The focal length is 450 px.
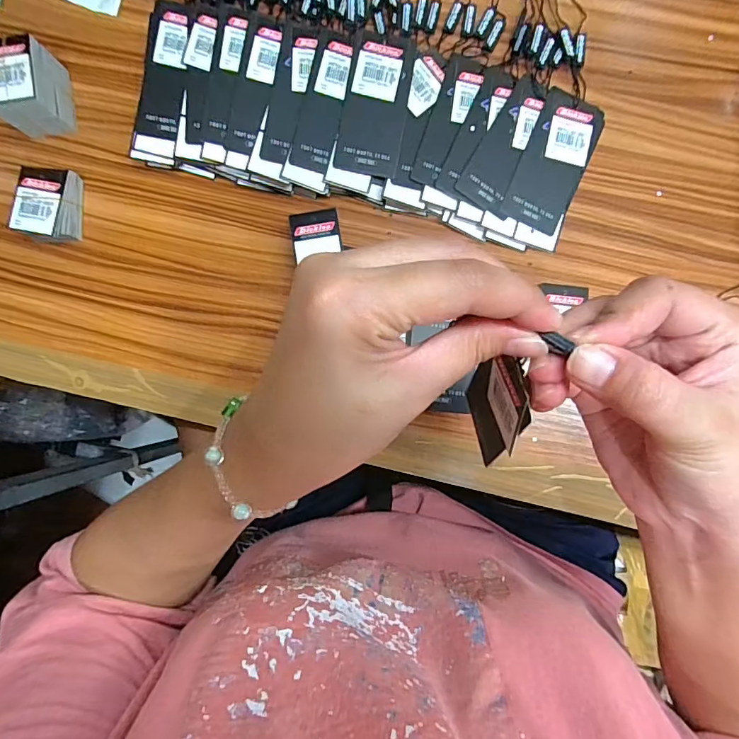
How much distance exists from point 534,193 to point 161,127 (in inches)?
11.76

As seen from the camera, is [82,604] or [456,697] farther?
[82,604]

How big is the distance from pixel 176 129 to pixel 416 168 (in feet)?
0.625

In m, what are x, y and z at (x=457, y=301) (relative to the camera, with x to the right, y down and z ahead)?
(0.026, -0.020, 0.132)

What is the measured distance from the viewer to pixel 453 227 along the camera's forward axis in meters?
0.367

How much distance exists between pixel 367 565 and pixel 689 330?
0.732ft

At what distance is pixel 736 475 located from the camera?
0.155 meters

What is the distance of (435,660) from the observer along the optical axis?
230 millimetres

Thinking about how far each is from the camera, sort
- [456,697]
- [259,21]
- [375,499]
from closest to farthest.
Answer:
[456,697], [259,21], [375,499]

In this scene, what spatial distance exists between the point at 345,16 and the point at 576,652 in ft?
1.550

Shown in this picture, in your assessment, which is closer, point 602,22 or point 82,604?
point 82,604

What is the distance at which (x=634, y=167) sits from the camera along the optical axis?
0.371m

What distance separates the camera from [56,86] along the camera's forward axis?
1.151 feet

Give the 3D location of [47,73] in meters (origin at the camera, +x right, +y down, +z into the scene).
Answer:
(-0.243, -0.224, 0.344)

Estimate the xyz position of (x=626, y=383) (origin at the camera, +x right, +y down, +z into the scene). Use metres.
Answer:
(0.082, 0.004, 0.146)

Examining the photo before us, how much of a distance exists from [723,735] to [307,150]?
452mm

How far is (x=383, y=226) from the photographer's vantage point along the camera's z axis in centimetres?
36.9

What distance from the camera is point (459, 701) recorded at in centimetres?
20.7

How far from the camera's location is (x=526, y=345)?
0.153 meters

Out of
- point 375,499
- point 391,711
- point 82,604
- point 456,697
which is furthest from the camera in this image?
point 375,499

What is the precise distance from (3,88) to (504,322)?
0.404 metres

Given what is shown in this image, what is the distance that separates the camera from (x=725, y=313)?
0.159 metres

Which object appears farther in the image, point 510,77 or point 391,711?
point 510,77
